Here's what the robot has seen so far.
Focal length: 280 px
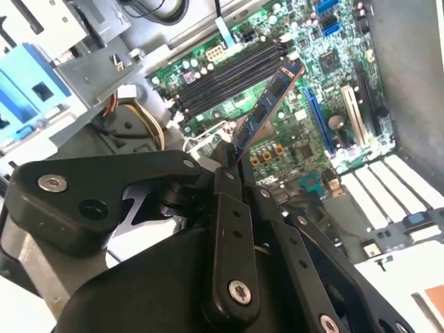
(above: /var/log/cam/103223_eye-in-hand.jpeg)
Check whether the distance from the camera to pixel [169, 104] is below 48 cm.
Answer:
Yes.
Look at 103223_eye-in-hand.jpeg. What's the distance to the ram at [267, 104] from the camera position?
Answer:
About 14.0 cm.
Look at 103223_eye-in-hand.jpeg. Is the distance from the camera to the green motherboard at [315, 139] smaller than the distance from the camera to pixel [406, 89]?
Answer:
No.
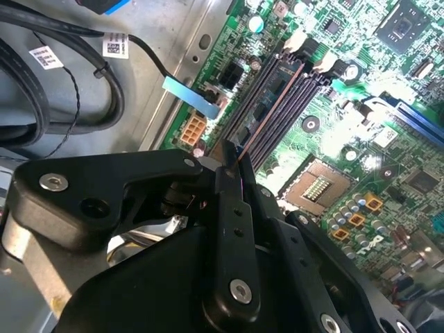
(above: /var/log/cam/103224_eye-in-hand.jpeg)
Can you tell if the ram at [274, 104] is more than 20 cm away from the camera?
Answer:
No.
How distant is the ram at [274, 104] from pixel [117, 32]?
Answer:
About 10.5 cm.
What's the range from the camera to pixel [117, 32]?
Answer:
About 16.5 cm.
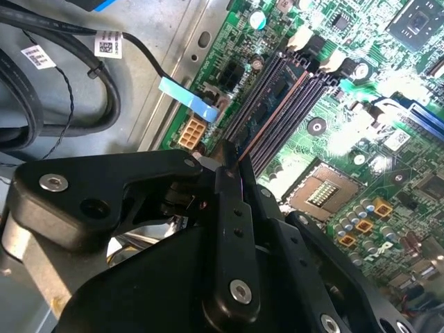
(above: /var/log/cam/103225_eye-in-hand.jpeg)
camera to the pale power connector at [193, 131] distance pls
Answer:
About 16.2 cm.
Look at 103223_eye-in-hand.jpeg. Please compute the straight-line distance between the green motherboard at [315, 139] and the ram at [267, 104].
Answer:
About 25.0 cm.
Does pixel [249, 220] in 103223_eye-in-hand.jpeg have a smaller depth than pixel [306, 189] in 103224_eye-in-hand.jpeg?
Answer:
Yes.
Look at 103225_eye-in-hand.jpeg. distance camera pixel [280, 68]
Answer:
About 14.8 cm.
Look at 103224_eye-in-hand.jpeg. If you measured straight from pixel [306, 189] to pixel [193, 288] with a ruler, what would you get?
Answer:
About 15.9 cm.
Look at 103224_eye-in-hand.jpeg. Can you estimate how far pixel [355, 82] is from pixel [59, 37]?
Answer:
About 17.3 cm.
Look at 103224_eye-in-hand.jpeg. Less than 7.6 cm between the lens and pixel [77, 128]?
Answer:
No.
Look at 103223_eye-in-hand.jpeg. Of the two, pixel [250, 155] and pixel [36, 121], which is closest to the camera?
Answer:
Pixel [36, 121].
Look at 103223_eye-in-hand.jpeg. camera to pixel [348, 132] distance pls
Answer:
About 36.1 cm.
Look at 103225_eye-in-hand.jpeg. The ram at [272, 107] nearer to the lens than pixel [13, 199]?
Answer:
No.
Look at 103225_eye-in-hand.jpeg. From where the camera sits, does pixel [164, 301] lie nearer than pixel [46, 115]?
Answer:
Yes.
